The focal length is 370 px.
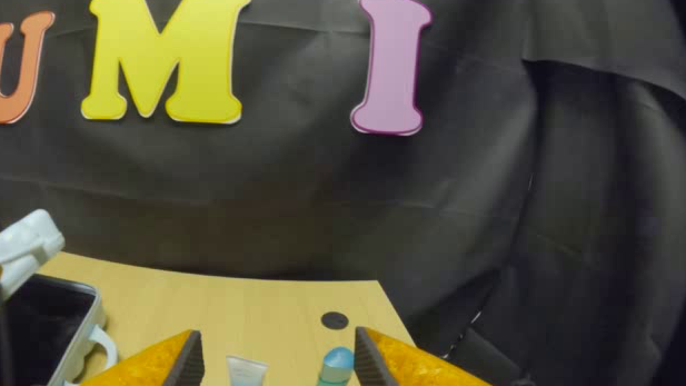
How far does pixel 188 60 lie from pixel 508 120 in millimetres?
756

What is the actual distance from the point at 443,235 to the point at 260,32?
2.144ft

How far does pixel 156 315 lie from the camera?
22.05 inches

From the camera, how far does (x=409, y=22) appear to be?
0.645 meters

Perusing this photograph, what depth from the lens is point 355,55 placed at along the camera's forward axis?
0.634m

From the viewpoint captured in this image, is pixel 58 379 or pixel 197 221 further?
pixel 197 221

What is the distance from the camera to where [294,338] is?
1.910 feet

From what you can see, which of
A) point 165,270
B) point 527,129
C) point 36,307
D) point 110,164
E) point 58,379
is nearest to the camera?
point 58,379

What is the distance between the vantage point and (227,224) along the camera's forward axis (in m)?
0.705

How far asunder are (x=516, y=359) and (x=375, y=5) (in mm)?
1067

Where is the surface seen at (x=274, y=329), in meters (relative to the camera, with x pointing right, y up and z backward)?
(-0.119, -0.290, -0.597)

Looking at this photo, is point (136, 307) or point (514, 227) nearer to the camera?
point (136, 307)

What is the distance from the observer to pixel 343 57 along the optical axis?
0.631m

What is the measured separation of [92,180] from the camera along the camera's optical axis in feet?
2.057

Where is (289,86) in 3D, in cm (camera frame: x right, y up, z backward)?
(-9.7, 23.0, -63.0)

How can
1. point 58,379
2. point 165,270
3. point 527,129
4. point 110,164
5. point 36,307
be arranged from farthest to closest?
point 527,129 > point 165,270 > point 110,164 > point 36,307 > point 58,379

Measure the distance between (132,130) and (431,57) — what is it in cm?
65.4

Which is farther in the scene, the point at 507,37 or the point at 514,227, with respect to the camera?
the point at 514,227

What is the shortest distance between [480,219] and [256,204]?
21.61 inches

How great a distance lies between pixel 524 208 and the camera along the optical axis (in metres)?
0.874

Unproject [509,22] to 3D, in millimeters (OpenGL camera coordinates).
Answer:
(458, 484, -738)

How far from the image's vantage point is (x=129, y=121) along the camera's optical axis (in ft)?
1.980

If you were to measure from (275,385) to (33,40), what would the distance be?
99.6 centimetres
